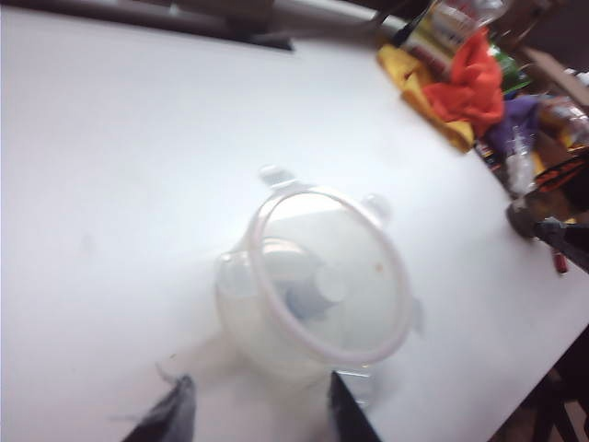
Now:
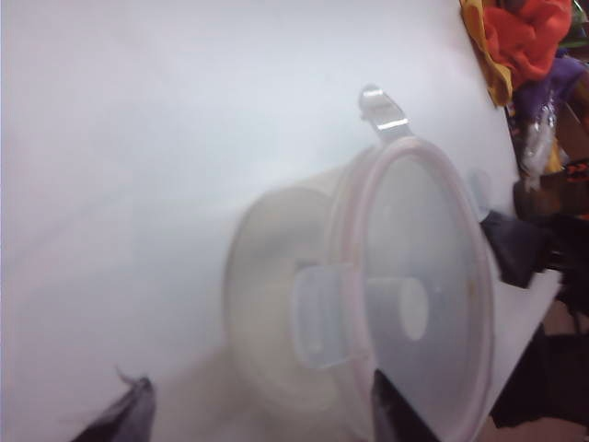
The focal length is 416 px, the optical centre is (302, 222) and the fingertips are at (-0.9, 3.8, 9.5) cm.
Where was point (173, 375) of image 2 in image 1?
[185, 351]
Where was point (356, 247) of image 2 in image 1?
[255, 244]
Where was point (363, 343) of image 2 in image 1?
[263, 285]
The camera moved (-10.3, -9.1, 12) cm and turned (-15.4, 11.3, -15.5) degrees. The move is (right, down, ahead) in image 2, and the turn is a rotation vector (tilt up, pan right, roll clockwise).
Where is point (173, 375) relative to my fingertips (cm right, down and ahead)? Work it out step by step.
Same point in image 1: (185, 351)
Lens distortion: small
With the camera's turn undone = (185, 351) rotated by (15.4, -11.3, 15.5) degrees = (79, 193)
Parallax in y = 193 - 375 = -182 px
Pixels from centre = 193 - 222 = -29 px
Depth = (focal length * move down - pixels from centre * move ahead) / parallax = (416 * (-9.1) - (-29) * 12) / (-182) = (-3785.6 - (-348)) / (-182) = -3437.6 / (-182) = 18.9 cm
Right of the camera = (x - centre x) * depth / focal length = (173 - 302) * 18.9 / 416 = -5.9 cm
Down from the camera = (y - centre y) * depth / focal length = (375 - 222) * 18.9 / 416 = 7.0 cm
Offset = (right, down, depth) - fingertips = (-5.9, 7.0, 18.9) - (-0.9, 3.8, 9.5) = (-5.0, 3.2, 9.4) cm
Would the fingertips close on that exact spot? no
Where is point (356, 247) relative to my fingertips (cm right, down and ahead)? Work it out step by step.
Same point in image 1: (255, 244)
Lens distortion: small
With the camera's turn undone = (255, 244) rotated by (15.4, -11.3, 15.5) degrees = (178, 104)
Parallax in x = 178 - 356 = -178 px
Pixels from centre = 178 - 302 = -124 px
Depth = (focal length * move right - pixels from centre * move ahead) / parallax = (416 * (-10.3) - (-124) * 12) / (-178) = (-4284.8 - (-1488)) / (-178) = -2796.8 / (-178) = 15.7 cm
Right of the camera = (x - centre x) * depth / focal length = (356 - 302) * 15.7 / 416 = 2.0 cm
Down from the camera = (y - centre y) * depth / focal length = (247 - 222) * 15.7 / 416 = 0.9 cm
Offset = (right, down, depth) - fingertips = (2.0, 0.9, 15.7) - (-0.9, 3.8, 9.5) = (2.9, -2.9, 6.2) cm
Would the fingertips close on that exact spot? no
